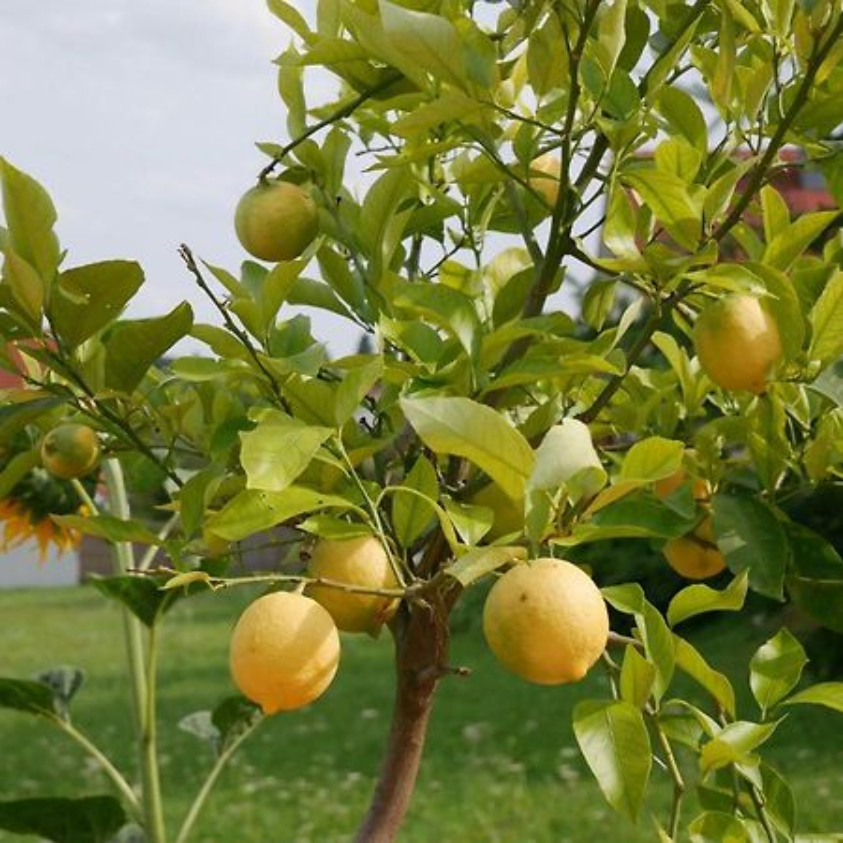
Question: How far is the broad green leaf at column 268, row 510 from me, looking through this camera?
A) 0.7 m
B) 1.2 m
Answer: B

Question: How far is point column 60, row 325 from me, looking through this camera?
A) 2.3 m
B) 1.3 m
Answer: B

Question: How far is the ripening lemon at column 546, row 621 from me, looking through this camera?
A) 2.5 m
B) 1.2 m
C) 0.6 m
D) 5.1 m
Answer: B

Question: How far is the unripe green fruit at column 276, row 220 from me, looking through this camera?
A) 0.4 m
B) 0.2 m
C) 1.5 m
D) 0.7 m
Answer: C

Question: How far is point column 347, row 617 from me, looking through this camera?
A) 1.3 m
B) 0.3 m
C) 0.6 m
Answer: A

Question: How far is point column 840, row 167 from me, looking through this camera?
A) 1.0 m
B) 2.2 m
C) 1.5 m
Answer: C

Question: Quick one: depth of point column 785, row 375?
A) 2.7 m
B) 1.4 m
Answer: B

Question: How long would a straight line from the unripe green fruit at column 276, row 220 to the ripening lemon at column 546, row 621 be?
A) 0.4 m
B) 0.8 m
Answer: A

